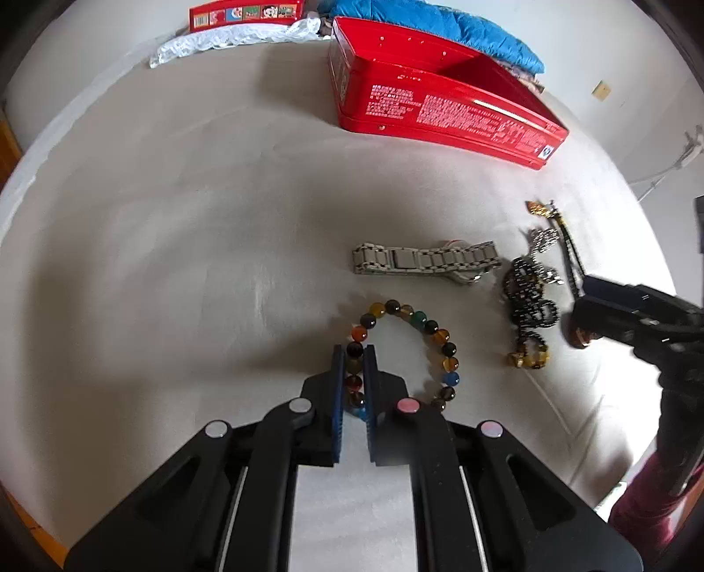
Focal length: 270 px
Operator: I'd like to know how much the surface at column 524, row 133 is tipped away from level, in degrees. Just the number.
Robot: 89
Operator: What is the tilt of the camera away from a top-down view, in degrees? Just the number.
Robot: 25
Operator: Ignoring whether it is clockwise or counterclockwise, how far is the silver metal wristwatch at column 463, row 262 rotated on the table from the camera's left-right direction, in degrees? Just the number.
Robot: 10
